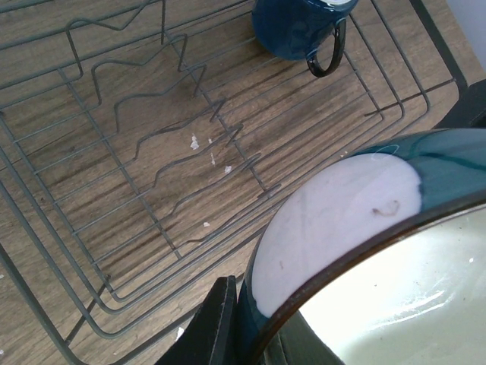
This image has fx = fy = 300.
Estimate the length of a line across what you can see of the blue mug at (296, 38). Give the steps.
Actual span ≈ 9.6 cm
Edge pixels: (257, 38), (345, 38)
Apparent span = 345 − 257 = 88 px
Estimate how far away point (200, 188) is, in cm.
31.3
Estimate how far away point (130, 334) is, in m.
0.273
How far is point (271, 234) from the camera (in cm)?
7.8
